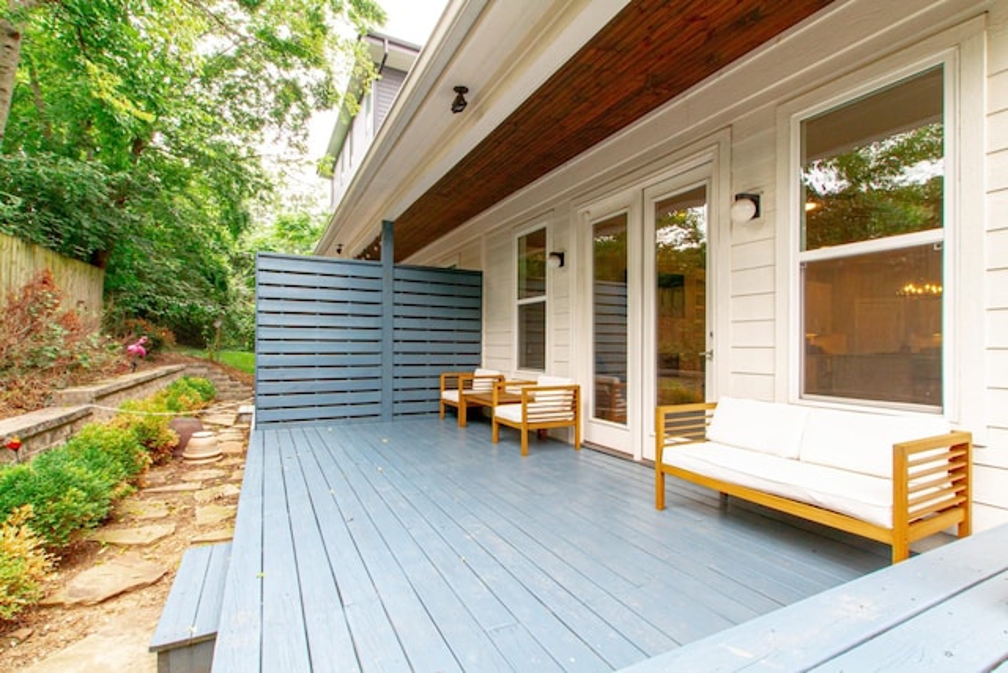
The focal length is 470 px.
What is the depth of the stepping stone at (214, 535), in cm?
291.8
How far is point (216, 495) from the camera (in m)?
3.72
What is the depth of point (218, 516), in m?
3.29
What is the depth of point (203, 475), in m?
4.21
